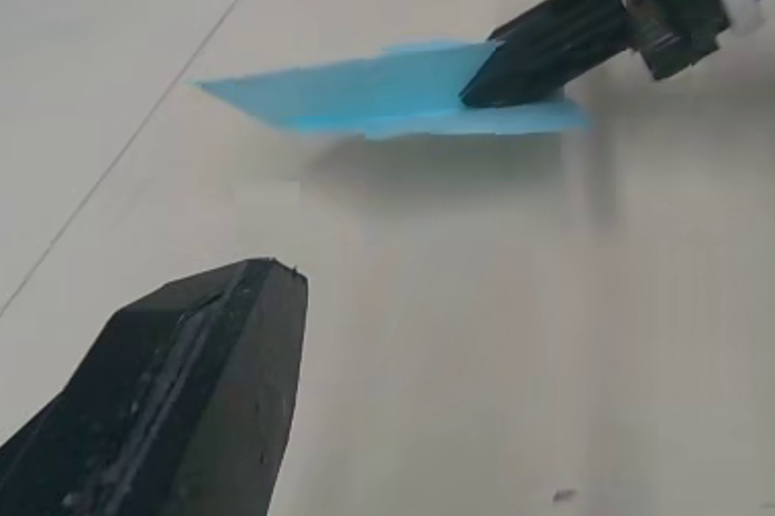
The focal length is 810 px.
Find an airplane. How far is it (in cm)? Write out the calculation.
Pixel: (366, 94)
Edge pixels: (390, 48), (393, 136)
Apparent size = √((393 − 390)² + (136 − 48)²) = 88 px
Actual size ≈ 3.3 cm
Distance from the camera = focal length × actual size ÷ apparent size = 810 × 3.3 ÷ 88 = 30.4 cm
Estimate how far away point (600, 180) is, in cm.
32.7
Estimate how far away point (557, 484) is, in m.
0.241
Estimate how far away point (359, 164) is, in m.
0.345
